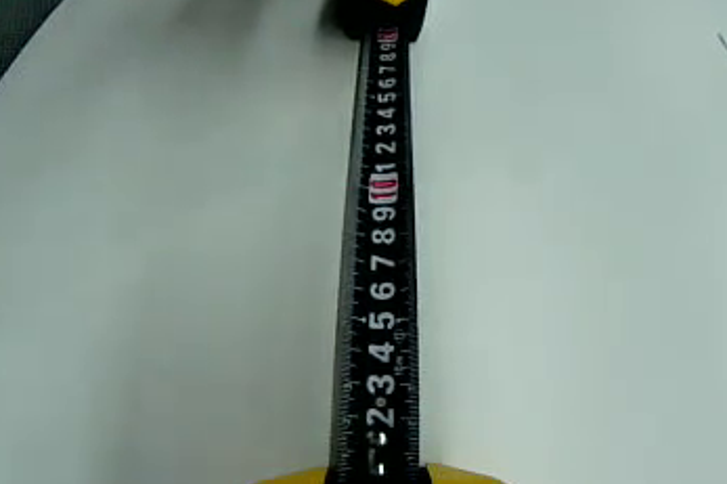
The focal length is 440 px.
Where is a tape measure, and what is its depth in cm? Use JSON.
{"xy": [378, 428], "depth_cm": 11.6}
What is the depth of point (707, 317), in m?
0.148
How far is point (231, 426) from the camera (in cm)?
13.3
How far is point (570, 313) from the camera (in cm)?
15.1
